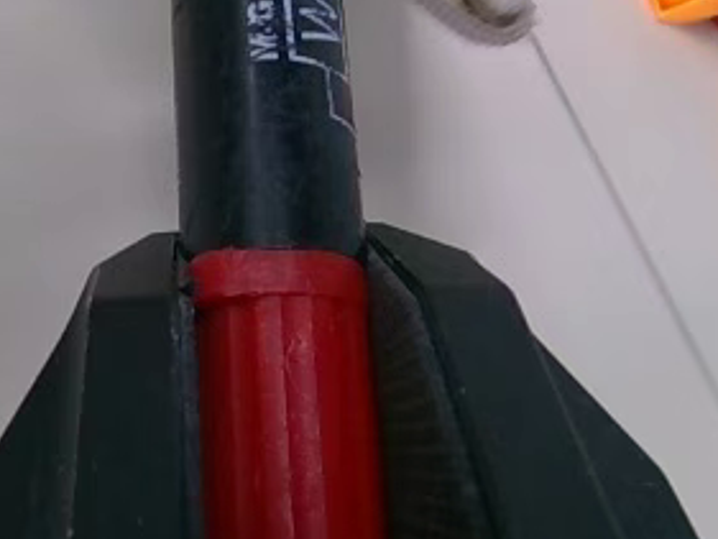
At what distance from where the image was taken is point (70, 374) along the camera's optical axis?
72mm

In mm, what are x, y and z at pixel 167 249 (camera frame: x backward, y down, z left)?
(-92, -2, 18)

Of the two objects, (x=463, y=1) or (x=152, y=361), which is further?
(x=463, y=1)

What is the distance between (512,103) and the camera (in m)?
0.27

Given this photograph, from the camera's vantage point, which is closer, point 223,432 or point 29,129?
point 223,432

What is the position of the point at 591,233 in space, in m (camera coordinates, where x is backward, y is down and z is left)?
(-0.269, -0.009, -0.057)

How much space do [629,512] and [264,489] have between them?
2.5 cm

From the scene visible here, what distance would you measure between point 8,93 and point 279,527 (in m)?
0.12

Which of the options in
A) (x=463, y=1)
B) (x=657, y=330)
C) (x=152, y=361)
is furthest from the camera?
(x=657, y=330)

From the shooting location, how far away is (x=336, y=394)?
81mm

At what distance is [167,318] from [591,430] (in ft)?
0.10

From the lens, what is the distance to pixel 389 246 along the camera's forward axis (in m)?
0.09

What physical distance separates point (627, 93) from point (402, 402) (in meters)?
0.25

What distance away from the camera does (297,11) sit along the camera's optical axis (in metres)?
0.10

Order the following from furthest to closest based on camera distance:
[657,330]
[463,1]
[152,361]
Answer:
[657,330] → [463,1] → [152,361]

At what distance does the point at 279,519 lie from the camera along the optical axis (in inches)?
3.00

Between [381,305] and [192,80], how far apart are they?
2.9cm

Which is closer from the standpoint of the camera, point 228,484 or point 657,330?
point 228,484

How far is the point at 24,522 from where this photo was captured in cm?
6.1

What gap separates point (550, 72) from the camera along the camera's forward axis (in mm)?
286

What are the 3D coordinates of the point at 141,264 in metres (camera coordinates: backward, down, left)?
(-0.088, 0.000, 0.019)

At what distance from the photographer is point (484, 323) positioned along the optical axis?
3.12 inches
